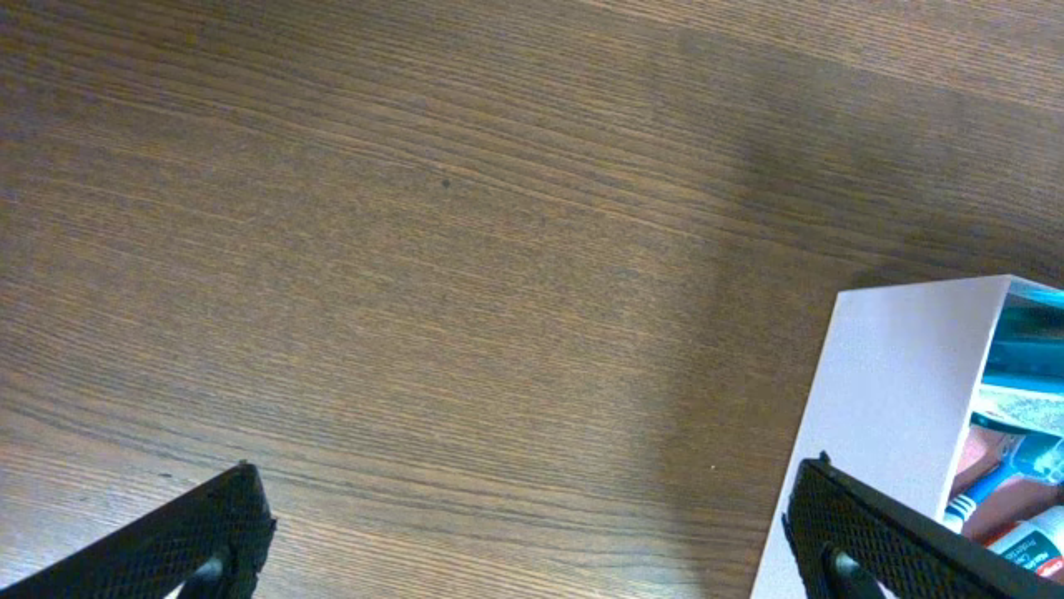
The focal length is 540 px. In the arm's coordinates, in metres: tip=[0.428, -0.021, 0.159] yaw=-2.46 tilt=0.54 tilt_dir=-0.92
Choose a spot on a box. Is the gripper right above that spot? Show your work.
Box: at (910, 331)
Where the gripper would land: (523, 397)
Offset right in the image ≈ 0.151 m
Offset up in the image ≈ 0.032 m
Image right, in the arm's axes = (cos(yaw), sin(yaw)) = (cos(-2.46), sin(-2.46)) = (-0.777, -0.630)
Image up, in the arm's axes = (-sin(yaw), cos(yaw)) = (0.630, -0.777)
Move = offset right · image right + offset up · image up = 0.151 · (-0.777, -0.630) + 0.032 · (0.630, -0.777) = (-0.097, -0.120) m
New position = tip + move = (0.428, -0.021) + (-0.097, -0.120) = (0.331, -0.141) m
Distance to move = √((-0.097)² + (-0.120)²) = 0.154 m
Lined up (within 0.02 m)? 0.154 ≥ 0.02, so no
